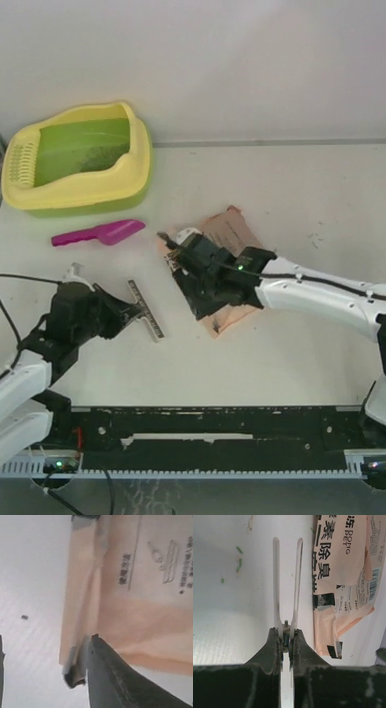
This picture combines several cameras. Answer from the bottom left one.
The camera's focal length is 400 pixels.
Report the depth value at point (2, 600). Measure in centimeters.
I'd estimate 25.4 centimeters.
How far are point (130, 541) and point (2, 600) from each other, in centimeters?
I'd say 8.9 centimeters.
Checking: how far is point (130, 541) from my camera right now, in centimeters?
About 23.7 centimeters.
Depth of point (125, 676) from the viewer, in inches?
Close to 4.1 inches.
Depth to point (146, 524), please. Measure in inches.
I'd estimate 9.1 inches.
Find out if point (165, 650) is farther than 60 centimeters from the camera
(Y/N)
N
